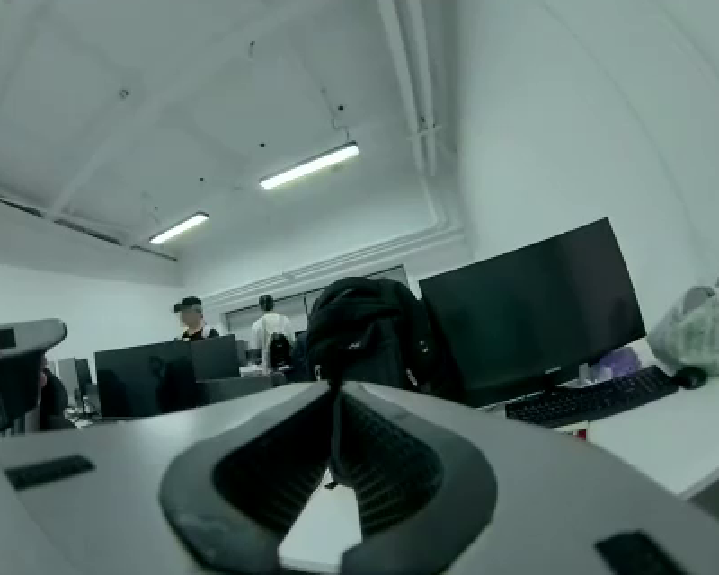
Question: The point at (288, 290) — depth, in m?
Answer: Roughly 4.018 m.

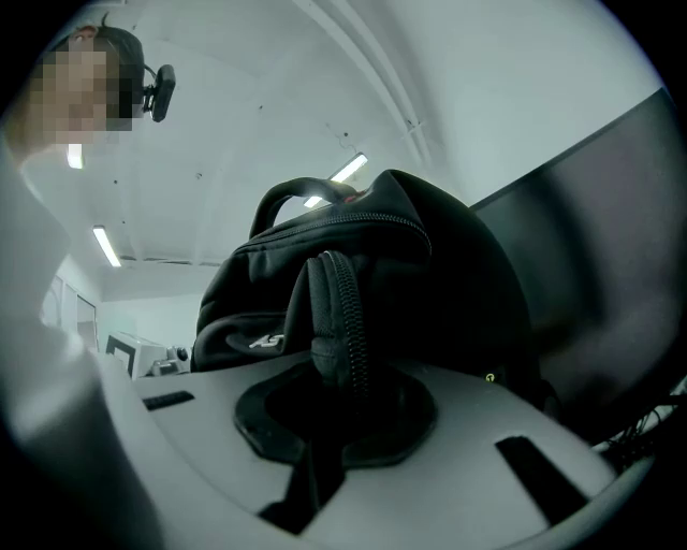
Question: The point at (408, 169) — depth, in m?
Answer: Roughly 2.470 m.

